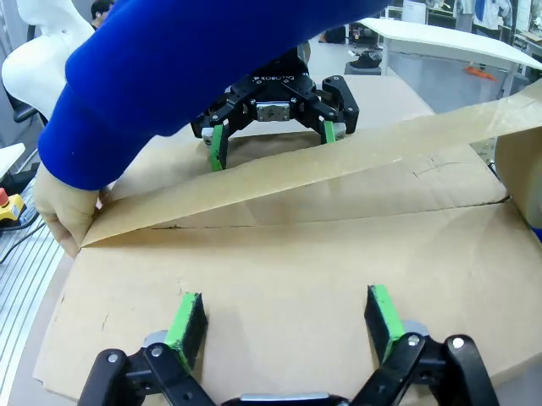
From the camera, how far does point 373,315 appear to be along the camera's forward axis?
123 mm

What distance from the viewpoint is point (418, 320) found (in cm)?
13.1

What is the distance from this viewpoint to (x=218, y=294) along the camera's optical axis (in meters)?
0.155

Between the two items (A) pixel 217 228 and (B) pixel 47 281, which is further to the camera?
(B) pixel 47 281

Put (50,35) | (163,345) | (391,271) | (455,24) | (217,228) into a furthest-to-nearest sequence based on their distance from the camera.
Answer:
1. (455,24)
2. (50,35)
3. (217,228)
4. (391,271)
5. (163,345)

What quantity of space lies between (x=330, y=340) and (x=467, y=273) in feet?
0.291

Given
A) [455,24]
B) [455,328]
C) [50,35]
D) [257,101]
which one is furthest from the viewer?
[455,24]

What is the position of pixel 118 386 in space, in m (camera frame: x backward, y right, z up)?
(-0.079, -0.050, -0.057)

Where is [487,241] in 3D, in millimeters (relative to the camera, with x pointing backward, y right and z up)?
(-162, 139, -19)

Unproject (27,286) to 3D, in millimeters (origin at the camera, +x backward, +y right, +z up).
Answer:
(-464, -493, -152)

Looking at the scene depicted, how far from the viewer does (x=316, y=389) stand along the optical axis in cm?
11.3

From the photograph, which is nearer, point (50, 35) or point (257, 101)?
point (257, 101)

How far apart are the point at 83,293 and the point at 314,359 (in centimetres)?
13.9

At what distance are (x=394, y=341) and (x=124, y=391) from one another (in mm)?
95

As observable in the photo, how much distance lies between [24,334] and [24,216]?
1.175 ft

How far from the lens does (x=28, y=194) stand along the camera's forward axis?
0.707 m

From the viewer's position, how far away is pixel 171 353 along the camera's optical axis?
9.2cm

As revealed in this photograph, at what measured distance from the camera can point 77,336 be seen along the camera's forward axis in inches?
5.33

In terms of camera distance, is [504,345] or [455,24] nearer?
[504,345]

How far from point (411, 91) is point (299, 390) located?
0.679 metres

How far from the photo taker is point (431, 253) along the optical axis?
0.161 meters

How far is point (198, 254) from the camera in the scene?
179 millimetres

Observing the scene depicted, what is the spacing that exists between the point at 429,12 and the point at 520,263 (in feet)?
19.133
